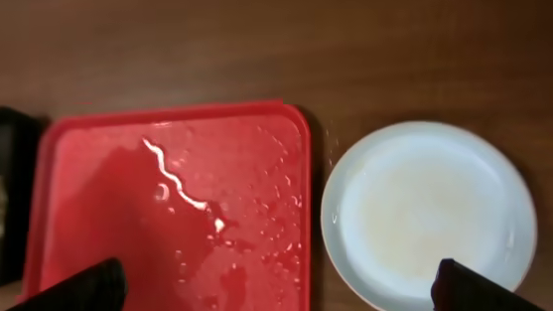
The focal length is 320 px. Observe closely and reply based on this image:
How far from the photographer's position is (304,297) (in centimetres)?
33.5

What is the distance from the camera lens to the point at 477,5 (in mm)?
342

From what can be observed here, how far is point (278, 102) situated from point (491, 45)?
234 millimetres

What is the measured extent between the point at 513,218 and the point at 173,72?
0.43 m

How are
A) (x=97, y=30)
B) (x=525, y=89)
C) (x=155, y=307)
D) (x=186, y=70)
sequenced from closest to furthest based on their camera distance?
1. (x=525, y=89)
2. (x=155, y=307)
3. (x=186, y=70)
4. (x=97, y=30)

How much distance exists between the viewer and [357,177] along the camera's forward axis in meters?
0.34

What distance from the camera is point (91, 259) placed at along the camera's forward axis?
433 mm

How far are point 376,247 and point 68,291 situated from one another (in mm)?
305

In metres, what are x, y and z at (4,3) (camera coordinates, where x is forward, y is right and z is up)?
(0.584, -0.493, 0.276)

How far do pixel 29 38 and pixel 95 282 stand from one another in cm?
64.5

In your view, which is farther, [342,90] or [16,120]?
[16,120]

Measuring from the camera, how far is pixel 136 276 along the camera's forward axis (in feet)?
1.34

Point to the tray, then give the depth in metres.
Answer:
[173, 216], 0.407 metres

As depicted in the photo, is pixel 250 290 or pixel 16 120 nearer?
pixel 250 290

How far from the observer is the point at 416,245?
0.32m

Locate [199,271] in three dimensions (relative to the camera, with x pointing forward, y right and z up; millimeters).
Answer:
(385, -92, -139)

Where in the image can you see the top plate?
(427, 216)

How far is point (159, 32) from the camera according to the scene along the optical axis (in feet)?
1.53

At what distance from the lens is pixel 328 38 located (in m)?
0.39
